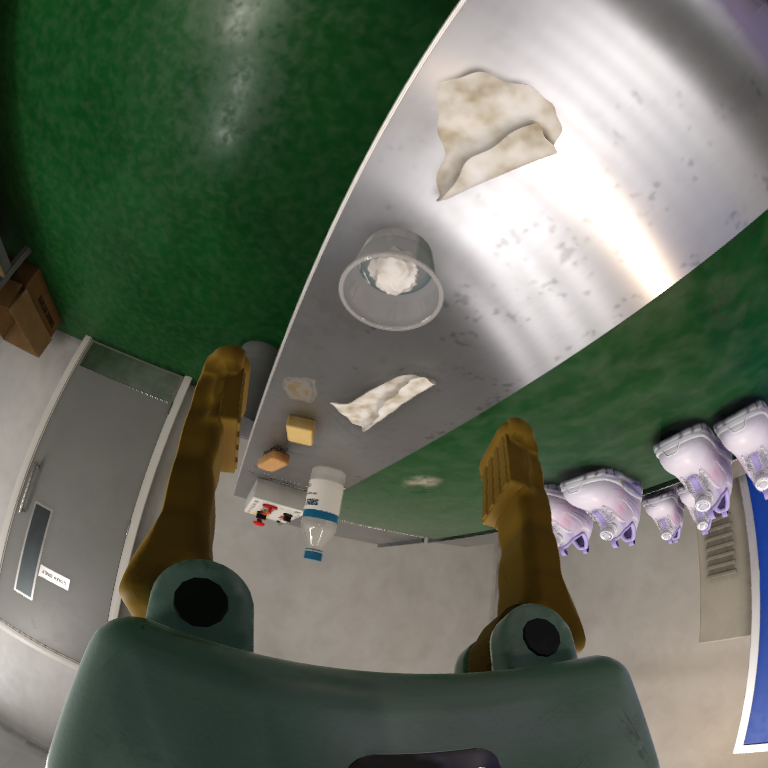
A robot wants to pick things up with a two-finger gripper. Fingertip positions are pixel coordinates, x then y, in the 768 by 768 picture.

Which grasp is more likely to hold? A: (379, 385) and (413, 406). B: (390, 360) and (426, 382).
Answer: A

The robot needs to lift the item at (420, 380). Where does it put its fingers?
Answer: [[380, 391], [409, 403]]

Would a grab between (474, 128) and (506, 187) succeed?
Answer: Yes

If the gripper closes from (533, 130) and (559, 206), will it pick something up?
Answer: No

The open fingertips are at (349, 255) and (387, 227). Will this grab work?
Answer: No

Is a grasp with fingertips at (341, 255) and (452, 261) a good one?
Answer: Yes

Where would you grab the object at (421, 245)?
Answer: [[335, 250], [456, 270]]

